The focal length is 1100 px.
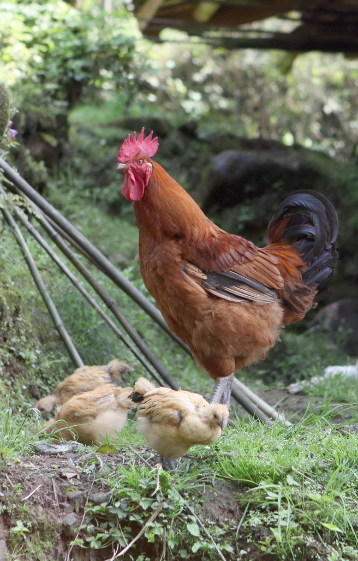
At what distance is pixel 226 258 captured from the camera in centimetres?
895

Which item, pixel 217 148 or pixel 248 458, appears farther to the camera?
pixel 217 148

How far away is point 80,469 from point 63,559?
0.96 meters

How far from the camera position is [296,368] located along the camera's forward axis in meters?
15.6

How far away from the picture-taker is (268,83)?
3144cm

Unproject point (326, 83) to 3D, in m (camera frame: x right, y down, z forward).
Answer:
(4.32, -5.78, 32.19)

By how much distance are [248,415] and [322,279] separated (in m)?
1.45

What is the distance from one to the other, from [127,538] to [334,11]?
1403 centimetres

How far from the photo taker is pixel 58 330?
10.5 metres

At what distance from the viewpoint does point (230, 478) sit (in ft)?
22.2

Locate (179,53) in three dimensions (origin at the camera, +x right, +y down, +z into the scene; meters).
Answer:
(0.02, -6.48, 31.34)

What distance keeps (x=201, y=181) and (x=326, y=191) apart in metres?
2.77

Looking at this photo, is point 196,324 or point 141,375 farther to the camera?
point 141,375

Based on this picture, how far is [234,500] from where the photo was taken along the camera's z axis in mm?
6500

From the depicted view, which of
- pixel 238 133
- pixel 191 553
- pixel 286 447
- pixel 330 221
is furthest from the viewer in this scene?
pixel 238 133

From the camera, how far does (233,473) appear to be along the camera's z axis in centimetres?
679

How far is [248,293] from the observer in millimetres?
8859

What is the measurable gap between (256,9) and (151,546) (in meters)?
14.0

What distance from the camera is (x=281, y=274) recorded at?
378 inches

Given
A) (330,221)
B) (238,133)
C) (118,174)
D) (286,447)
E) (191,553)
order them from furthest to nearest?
1. (238,133)
2. (118,174)
3. (330,221)
4. (286,447)
5. (191,553)

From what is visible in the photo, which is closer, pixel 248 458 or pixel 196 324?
pixel 248 458

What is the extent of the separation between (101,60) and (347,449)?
12.3m

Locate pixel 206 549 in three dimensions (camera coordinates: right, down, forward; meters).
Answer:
(0.15, 1.47, 6.00)
